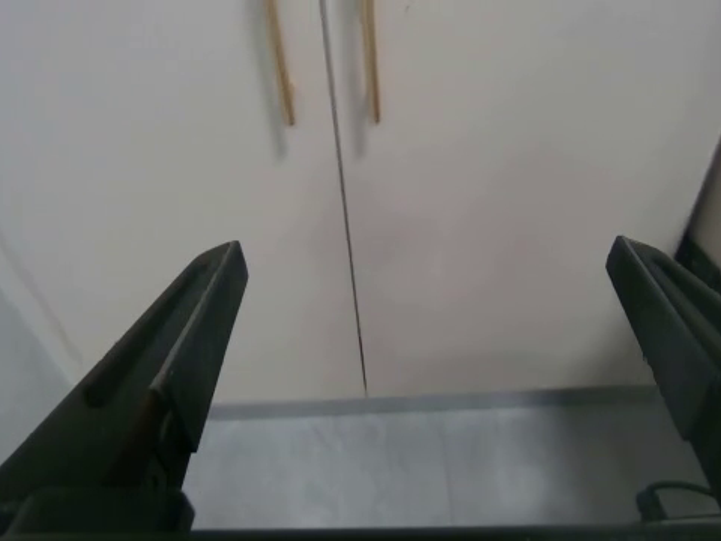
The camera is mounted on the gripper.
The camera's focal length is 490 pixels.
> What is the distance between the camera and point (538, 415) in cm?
85.5 cm
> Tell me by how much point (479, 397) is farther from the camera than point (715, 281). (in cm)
30.7 cm
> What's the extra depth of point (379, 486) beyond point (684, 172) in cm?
26.8 cm
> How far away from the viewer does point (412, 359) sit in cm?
73.1 cm
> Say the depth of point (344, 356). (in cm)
72.4 cm
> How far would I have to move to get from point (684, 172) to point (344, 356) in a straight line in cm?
49.5 cm
